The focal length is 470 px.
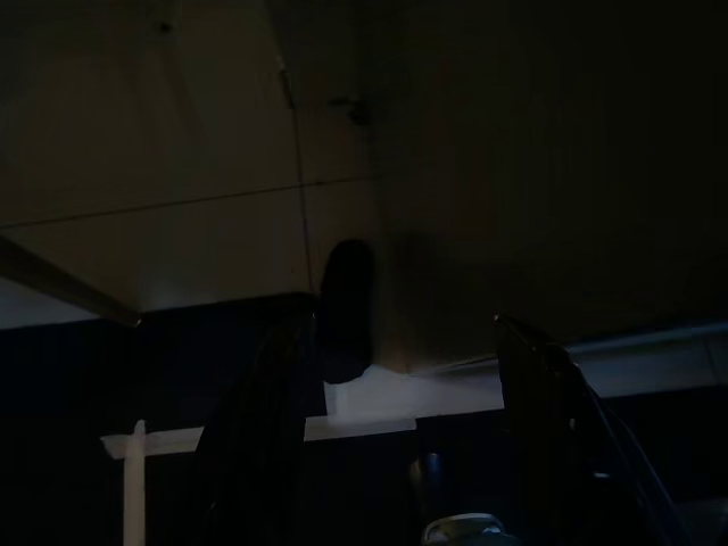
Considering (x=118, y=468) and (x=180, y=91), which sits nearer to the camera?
(x=118, y=468)

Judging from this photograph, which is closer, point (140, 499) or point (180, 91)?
point (140, 499)

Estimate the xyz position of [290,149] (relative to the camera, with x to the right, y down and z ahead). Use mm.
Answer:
(-133, -206, 792)

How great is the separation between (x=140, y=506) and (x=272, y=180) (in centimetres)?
53.3

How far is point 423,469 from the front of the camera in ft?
2.117

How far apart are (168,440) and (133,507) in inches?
4.01

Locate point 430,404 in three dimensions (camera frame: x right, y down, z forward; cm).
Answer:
(9.1, 19.6, 67.5)

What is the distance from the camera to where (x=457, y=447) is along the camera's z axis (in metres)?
0.656

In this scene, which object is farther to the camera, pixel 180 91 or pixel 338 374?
pixel 180 91

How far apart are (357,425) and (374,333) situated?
0.137 m

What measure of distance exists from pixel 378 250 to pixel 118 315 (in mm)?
402

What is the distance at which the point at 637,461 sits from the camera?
6.8 cm

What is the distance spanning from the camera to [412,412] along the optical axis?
2.209ft

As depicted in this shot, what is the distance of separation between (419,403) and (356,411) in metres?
0.092

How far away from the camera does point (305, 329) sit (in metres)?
0.099

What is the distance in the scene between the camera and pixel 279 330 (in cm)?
9.6

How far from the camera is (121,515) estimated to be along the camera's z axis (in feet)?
2.159

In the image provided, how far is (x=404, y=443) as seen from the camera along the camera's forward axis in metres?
0.663

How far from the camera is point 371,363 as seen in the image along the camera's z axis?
27.35 inches

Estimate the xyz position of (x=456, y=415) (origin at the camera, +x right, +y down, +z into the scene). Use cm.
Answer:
(12.8, 21.1, 66.8)

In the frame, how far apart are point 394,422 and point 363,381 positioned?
7.4 centimetres
